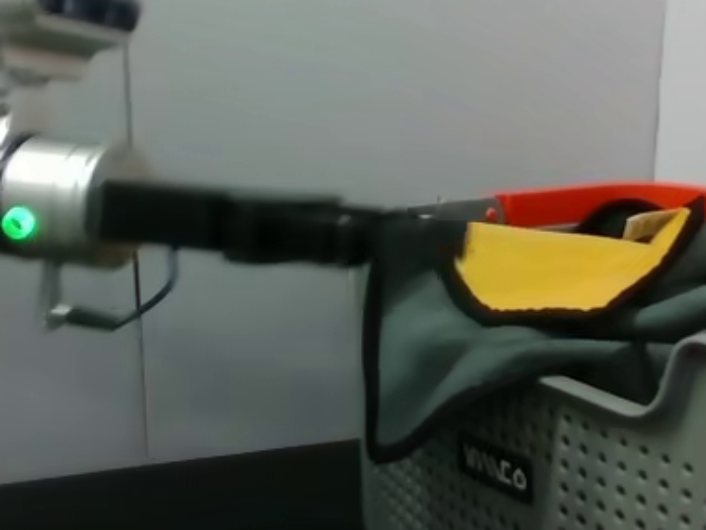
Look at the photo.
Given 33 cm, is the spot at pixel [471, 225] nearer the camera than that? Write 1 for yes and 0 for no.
0
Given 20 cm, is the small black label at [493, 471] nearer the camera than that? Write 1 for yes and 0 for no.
0
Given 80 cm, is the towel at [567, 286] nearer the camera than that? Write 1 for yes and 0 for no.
1
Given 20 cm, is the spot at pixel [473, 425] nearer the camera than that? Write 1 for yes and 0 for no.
0
